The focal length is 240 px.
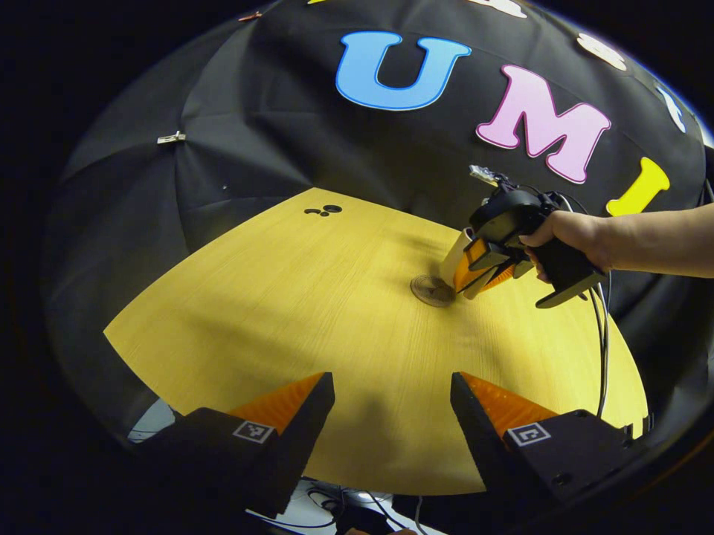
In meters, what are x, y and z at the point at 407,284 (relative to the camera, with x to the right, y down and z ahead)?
(0.093, 0.037, 0.429)

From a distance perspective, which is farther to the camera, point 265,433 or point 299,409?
point 299,409

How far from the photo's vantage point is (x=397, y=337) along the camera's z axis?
0.322 meters

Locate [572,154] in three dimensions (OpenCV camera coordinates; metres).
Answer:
(0.548, -0.358, 0.365)

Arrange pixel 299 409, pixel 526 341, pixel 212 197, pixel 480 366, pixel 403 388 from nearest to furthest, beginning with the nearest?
pixel 299 409, pixel 403 388, pixel 480 366, pixel 526 341, pixel 212 197

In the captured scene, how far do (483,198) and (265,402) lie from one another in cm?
70.0

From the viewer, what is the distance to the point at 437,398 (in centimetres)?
24.1

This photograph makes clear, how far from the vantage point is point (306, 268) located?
1.370 ft

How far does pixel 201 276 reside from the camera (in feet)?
1.137

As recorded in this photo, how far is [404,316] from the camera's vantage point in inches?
14.14

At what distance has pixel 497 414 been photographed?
8.1cm

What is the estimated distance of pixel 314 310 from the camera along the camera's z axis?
1.117 feet

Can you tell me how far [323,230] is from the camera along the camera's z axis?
540mm

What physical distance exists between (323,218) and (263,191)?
26.4 cm

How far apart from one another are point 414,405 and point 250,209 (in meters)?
0.729

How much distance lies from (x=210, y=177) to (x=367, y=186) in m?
0.485

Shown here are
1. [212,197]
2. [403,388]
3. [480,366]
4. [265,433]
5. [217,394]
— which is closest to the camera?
[265,433]

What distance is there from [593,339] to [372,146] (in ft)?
2.775

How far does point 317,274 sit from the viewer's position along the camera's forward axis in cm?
41.0

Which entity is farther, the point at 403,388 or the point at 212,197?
the point at 212,197

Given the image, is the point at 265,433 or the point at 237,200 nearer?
the point at 265,433

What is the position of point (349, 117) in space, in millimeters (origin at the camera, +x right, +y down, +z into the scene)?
(-40, -452, 516)

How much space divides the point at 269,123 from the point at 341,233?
449mm
